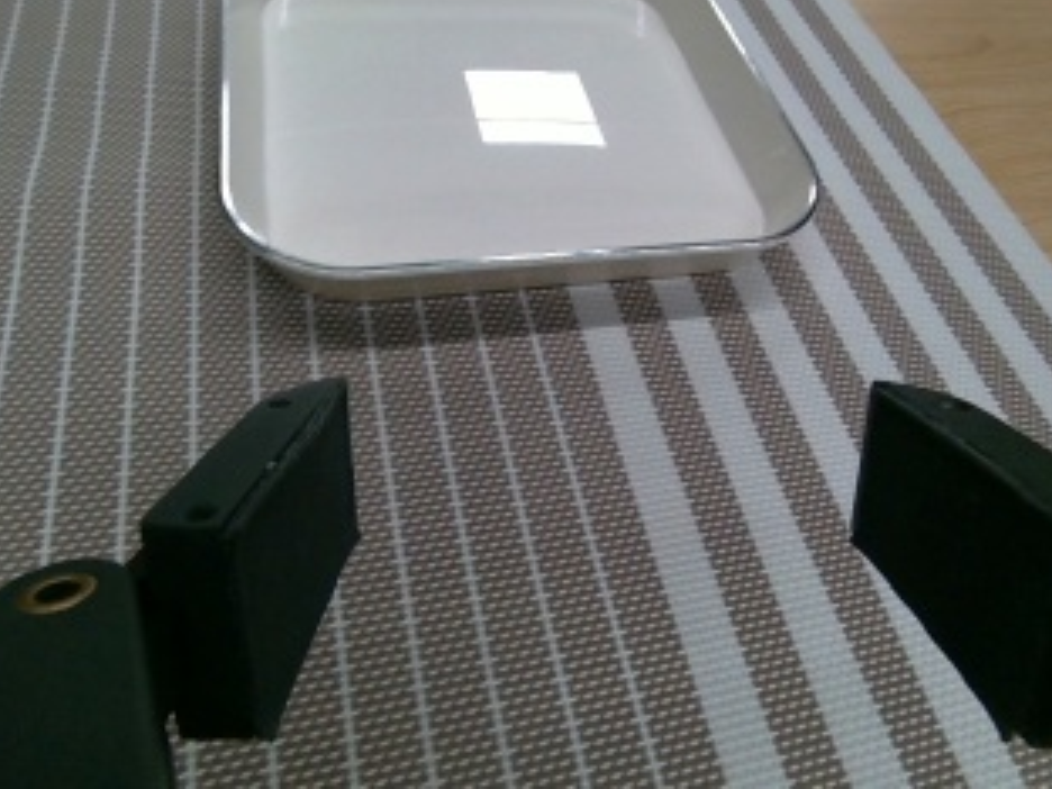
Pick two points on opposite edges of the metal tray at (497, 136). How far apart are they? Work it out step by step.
Actual size: about 15.3 cm
Opposite edges: (224, 139), (794, 139)
Size in pixels = 794 - 224 = 570 px
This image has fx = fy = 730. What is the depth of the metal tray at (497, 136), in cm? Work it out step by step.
Depth = focal length * actual size / size in pixels = 730 * 15.3 / 570 = 19.6 cm
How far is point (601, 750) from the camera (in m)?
0.129
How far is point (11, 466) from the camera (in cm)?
14.2
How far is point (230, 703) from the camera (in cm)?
6.8
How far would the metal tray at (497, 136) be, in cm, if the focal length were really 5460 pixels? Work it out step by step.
Depth = focal length * actual size / size in pixels = 5460 * 15.3 / 570 = 146.6 cm
